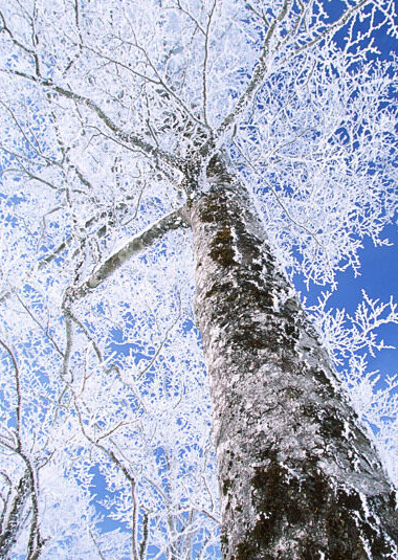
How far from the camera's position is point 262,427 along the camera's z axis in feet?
3.33

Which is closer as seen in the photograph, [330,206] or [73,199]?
[330,206]

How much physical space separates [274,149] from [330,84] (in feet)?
3.28

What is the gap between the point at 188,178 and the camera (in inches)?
113

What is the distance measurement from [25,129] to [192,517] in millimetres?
6880

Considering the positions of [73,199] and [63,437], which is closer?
[63,437]

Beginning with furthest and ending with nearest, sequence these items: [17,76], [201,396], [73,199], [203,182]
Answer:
1. [201,396]
2. [73,199]
3. [17,76]
4. [203,182]

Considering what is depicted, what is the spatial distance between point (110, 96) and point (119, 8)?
0.64 metres

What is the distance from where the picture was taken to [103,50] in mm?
3476

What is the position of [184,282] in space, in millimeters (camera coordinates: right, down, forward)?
(-182, 63, 5400)

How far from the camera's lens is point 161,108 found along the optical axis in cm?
361

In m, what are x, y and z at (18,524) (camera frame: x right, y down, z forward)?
(-2.19, 3.00, 4.42)

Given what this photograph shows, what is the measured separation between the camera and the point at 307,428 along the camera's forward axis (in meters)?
0.96

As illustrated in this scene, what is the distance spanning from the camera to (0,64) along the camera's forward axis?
13.5ft

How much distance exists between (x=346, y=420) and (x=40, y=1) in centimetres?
475

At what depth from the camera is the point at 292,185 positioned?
15.5ft

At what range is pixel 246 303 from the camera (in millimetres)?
1489

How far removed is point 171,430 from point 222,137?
5137mm

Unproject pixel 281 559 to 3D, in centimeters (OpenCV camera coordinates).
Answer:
(17, 59, 72)

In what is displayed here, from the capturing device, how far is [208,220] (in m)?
2.21

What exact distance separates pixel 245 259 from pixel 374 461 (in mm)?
1053

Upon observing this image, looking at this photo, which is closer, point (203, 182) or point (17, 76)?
point (203, 182)

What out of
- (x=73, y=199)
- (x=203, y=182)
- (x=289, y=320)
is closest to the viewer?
(x=289, y=320)
